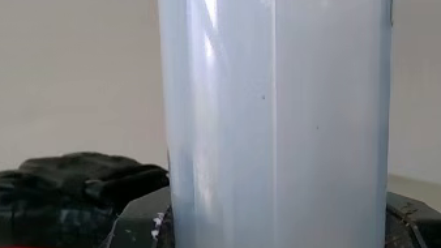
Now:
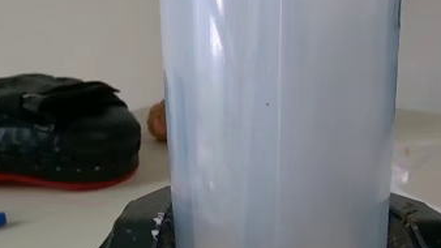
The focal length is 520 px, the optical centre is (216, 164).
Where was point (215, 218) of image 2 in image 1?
moved
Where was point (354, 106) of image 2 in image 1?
moved
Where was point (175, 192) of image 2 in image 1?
on the gripper
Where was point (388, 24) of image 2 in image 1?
on the gripper
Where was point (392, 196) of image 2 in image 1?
on the gripper
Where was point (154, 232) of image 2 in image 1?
on the gripper
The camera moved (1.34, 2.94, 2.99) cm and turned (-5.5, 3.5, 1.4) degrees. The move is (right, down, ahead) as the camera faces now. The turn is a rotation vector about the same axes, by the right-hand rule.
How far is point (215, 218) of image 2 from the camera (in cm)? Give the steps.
Match in image 1: it moved, so can't triangulate
Depth by eye ~ 7.4 cm
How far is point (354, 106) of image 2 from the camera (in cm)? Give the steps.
Match in image 1: it moved, so can't triangulate
Depth by eye ~ 7.0 cm
